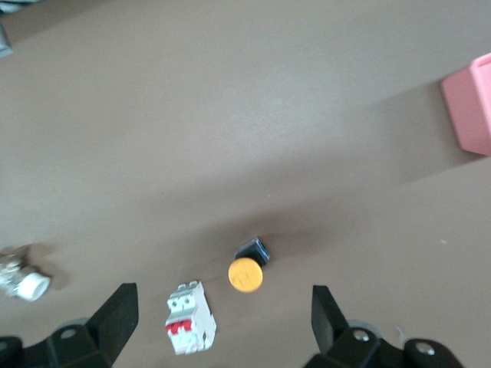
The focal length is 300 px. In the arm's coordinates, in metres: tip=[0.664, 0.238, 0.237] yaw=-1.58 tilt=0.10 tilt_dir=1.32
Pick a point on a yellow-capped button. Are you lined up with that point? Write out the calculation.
Yellow-capped button: pixel (245, 273)
Where the gripper would land: (254, 212)
Error right in the picture ≈ -0.005 m
Error up in the picture ≈ -0.055 m
Picture right, in the arm's axes = (cos(yaw), sin(yaw)) = (cos(-1.58), sin(-1.58)) = (-0.009, -1.000)
Picture up, in the arm's axes = (-sin(yaw), cos(yaw)) = (1.000, -0.009)
Move = error right * picture right + error up * picture up = -0.005 * (-0.009, -1.000) + (-0.055) * (1.000, -0.009) = (-0.055, 0.005) m
New position = tip + move = (0.664, 0.238) + (-0.055, 0.005) = (0.609, 0.243) m
Distance to move = sqrt((-0.055)^2 + 0.005^2) = 0.055 m
Lined up (within 0.02 m)? 0.055 >= 0.02, so no
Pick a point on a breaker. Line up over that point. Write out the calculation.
Breaker: pixel (189, 329)
Where the gripper would land: (254, 212)
Error right in the picture ≈ -0.075 m
Error up in the picture ≈ -0.131 m
Picture right, in the arm's axes = (cos(yaw), sin(yaw)) = (cos(-1.58), sin(-1.58)) = (-0.009, -1.000)
Picture up, in the arm's axes = (-sin(yaw), cos(yaw)) = (1.000, -0.009)
Move = error right * picture right + error up * picture up = -0.075 * (-0.009, -1.000) + (-0.131) * (1.000, -0.009) = (-0.130, 0.076) m
New position = tip + move = (0.664, 0.238) + (-0.130, 0.076) = (0.534, 0.314) m
Distance to move = sqrt((-0.130)^2 + 0.076^2) = 0.151 m
Lined up before the move (within 0.02 m)? 0.151 >= 0.02, so no
